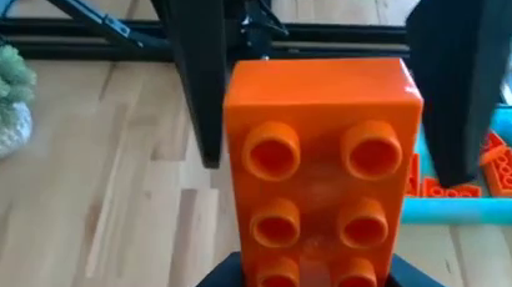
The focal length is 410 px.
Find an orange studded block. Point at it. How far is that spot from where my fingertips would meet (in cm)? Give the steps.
Where the fingertips would meet: at (307, 268), depth ≈ 10.9 cm
Orange studded block: at (321, 187), depth ≈ 7.4 cm
Forward = object depth - fingertip depth = 7.4 - 10.9 = -3.5 cm
Right of the fingertips ≈ -0.1 cm
Down from the fingertips ≈ -2.1 cm
Straight-line distance = sqrt(forward^2 + right^2 + down^2) = sqrt((-3.5)^2 + (-0.1)^2 + (-2.1)^2) = 4.1 cm
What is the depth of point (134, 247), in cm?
44.0
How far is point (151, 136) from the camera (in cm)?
52.1
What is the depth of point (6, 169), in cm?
48.9
